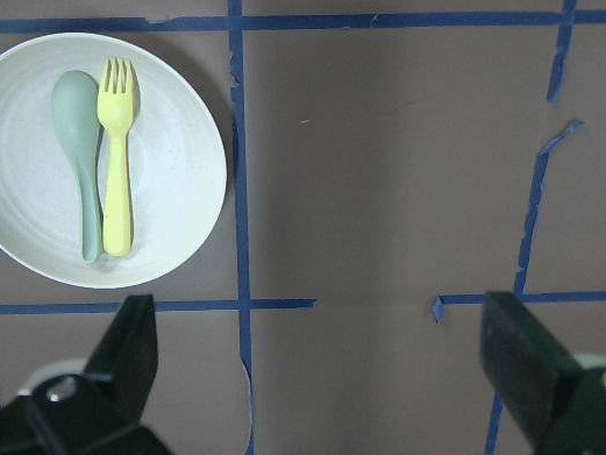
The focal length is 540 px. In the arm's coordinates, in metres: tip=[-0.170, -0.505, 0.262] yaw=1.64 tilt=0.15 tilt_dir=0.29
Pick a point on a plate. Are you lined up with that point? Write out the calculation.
Plate: at (14, 172)
Where the gripper would land: (289, 103)
Gap right in the picture: about -0.213 m
Gap up in the picture: about -0.049 m
Picture right, in the arm's axes = (cos(yaw), sin(yaw)) = (cos(1.64), sin(1.64)) = (-0.069, 0.998)
Picture up, in the arm's axes = (-sin(yaw), cos(yaw)) = (-0.998, -0.069)
Move = gap right * picture right + gap up * picture up = -0.213 * (-0.069, 0.998) + (-0.049) * (-0.998, -0.069) = (0.064, -0.209) m
Target = tip + move = (-0.170, -0.505) + (0.064, -0.209) = (-0.106, -0.714) m
Distance to move = sqrt(0.064^2 + (-0.209)^2) = 0.219 m
Lined up (within 0.02 m)? 0.219 >= 0.02, so no
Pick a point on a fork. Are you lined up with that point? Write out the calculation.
Fork: at (118, 82)
Where the gripper would land: (289, 103)
Gap right in the picture: about -0.123 m
Gap up in the picture: about 0.022 m
Picture right, in the arm's axes = (cos(yaw), sin(yaw)) = (cos(1.64), sin(1.64)) = (-0.069, 0.998)
Picture up, in the arm's axes = (-sin(yaw), cos(yaw)) = (-0.998, -0.069)
Move = gap right * picture right + gap up * picture up = -0.123 * (-0.069, 0.998) + 0.022 * (-0.998, -0.069) = (-0.013, -0.124) m
Target = tip + move = (-0.170, -0.505) + (-0.013, -0.124) = (-0.183, -0.629) m
Distance to move = sqrt((-0.013)^2 + (-0.124)^2) = 0.125 m
Lined up (within 0.02 m)? 0.125 >= 0.02, so no
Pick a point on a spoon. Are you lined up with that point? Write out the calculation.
Spoon: at (76, 93)
Where the gripper would land: (289, 103)
Gap right in the picture: about -0.153 m
Gap up in the picture: about 0.014 m
Picture right, in the arm's axes = (cos(yaw), sin(yaw)) = (cos(1.64), sin(1.64)) = (-0.069, 0.998)
Picture up, in the arm's axes = (-sin(yaw), cos(yaw)) = (-0.998, -0.069)
Move = gap right * picture right + gap up * picture up = -0.153 * (-0.069, 0.998) + 0.014 * (-0.998, -0.069) = (-0.003, -0.154) m
Target = tip + move = (-0.170, -0.505) + (-0.003, -0.154) = (-0.173, -0.659) m
Distance to move = sqrt((-0.003)^2 + (-0.154)^2) = 0.154 m
Lined up (within 0.02 m)? 0.154 >= 0.02, so no
